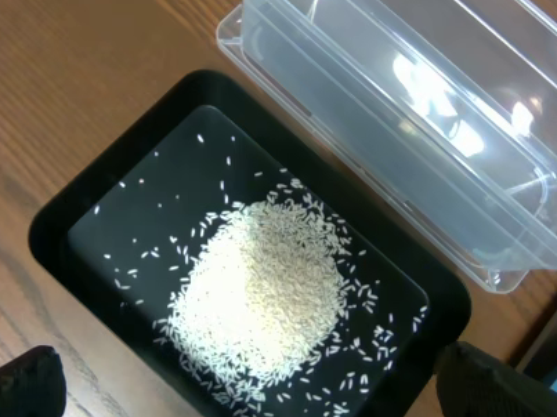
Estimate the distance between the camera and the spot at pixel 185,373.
About 0.316 m
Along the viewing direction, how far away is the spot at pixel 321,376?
About 0.334 m
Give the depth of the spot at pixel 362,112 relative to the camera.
About 0.317 m
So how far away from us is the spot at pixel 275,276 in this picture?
About 0.344 m
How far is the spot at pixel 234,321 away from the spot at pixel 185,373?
About 0.050 m
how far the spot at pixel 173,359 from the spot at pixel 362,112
About 0.220 m
